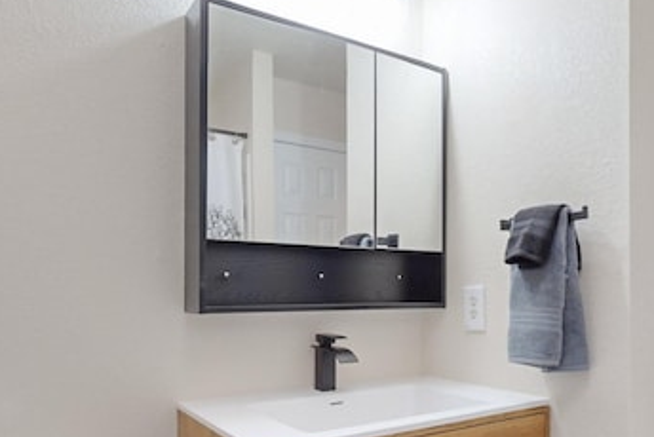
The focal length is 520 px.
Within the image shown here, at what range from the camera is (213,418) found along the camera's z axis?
112cm

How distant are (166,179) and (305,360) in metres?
0.67

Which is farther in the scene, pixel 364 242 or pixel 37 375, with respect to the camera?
pixel 364 242

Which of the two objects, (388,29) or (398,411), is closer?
(398,411)

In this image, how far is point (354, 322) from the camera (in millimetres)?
1671

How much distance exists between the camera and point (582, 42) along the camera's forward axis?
5.04 feet

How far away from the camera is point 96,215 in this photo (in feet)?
3.98

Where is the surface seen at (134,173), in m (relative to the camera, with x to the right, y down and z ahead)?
(-0.50, -0.11, 1.29)

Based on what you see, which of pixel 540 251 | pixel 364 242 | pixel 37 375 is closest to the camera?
pixel 37 375

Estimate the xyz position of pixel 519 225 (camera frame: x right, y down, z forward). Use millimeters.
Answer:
(483, 29, 1467)

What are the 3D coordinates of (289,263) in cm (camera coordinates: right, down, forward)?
(-11, 13, 150)

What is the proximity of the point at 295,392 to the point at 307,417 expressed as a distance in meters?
0.11

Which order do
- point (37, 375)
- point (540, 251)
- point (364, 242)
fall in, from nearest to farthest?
point (37, 375)
point (540, 251)
point (364, 242)

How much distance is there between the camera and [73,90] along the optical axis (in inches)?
48.2

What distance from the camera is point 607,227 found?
142cm

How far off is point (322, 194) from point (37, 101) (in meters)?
0.81

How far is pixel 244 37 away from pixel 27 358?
1.00 metres

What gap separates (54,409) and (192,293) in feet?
1.44

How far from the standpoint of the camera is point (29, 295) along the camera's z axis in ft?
3.59

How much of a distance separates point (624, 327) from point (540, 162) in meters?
0.48

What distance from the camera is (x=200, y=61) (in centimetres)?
135

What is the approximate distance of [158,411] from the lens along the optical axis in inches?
48.6
